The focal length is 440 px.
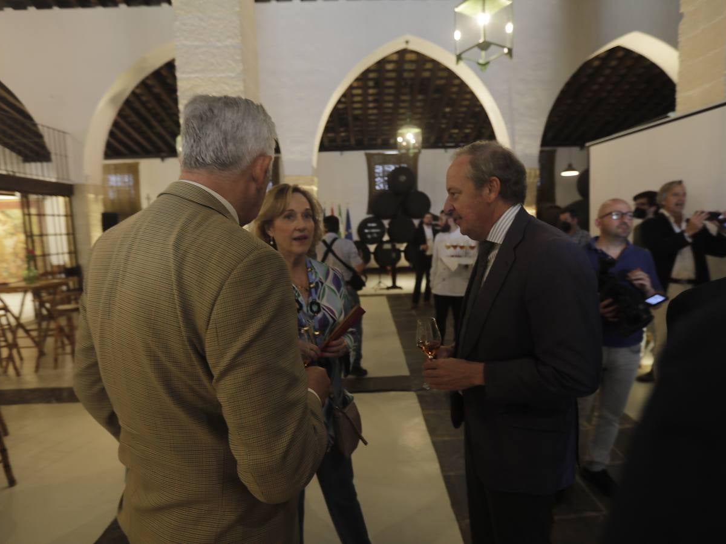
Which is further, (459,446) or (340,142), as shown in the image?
(340,142)

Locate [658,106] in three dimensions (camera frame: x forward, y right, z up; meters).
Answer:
(12.28, 8.38, 4.69)

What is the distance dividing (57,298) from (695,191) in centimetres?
840

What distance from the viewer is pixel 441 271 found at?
4.67 meters

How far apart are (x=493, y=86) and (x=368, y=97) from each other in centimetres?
447

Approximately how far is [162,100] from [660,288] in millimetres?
11911

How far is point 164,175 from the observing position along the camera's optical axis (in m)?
15.3

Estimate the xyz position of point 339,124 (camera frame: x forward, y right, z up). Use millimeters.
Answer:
(13281, -707, 4445)

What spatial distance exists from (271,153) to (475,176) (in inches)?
29.5

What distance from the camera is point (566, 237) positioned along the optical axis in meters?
1.45

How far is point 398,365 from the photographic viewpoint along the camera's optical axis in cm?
521

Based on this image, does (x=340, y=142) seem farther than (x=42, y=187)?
Yes

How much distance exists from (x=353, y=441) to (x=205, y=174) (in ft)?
4.21

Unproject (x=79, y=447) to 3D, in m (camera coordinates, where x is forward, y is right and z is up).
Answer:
(3.61, -2.27, -1.41)

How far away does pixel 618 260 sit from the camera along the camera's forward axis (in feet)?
9.01

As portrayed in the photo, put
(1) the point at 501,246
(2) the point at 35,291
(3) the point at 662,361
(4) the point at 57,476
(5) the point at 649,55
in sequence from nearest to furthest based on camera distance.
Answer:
1. (3) the point at 662,361
2. (1) the point at 501,246
3. (4) the point at 57,476
4. (2) the point at 35,291
5. (5) the point at 649,55

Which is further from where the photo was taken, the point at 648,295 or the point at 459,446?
the point at 459,446

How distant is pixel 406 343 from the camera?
6.07 metres

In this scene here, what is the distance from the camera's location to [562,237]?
1440 mm

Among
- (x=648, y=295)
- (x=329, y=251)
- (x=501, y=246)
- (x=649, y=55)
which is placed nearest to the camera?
(x=501, y=246)

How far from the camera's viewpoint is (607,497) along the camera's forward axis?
8.48ft

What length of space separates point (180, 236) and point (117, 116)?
13.4 meters

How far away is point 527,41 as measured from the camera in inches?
301
